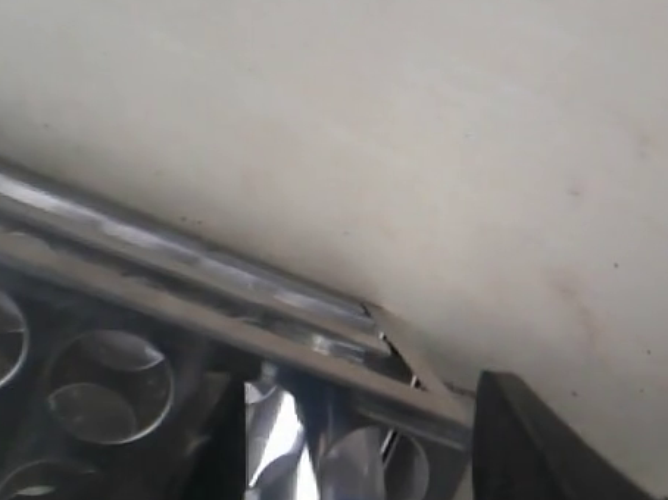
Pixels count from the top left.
Q1. Which is closer: the point at (140,381), the point at (593,353)?
A1. The point at (140,381).

Q2. Estimate how far from the lens the point at (258,412) is. Use millimetres. No need to be exact. Spell it out.
A2. One hundred thirty-seven millimetres.

Q3. Estimate the distance between the camera and the point at (490,83). Use millimetres. No need to be exact. Spell it out.
A3. Two hundred twenty-one millimetres.

Q4. Range to the point at (131,493), in millimetres? No need to be exact. Spell it out.
A4. Eighty-one millimetres.

Q5. How far apart, point to point, are the point at (269,80) and the point at (140,381), in millimetres? No need to be exact. Spell it out.
A5. One hundred eight millimetres.

Q6. From this vantage point, how far off is the point at (372,52), in millimetres? No need to be exact. Spell it out.
A6. Two hundred fourteen millimetres.

Q7. does the point at (269,80) sit further than 100 millimetres away from the lens
True or false?
A7. True.

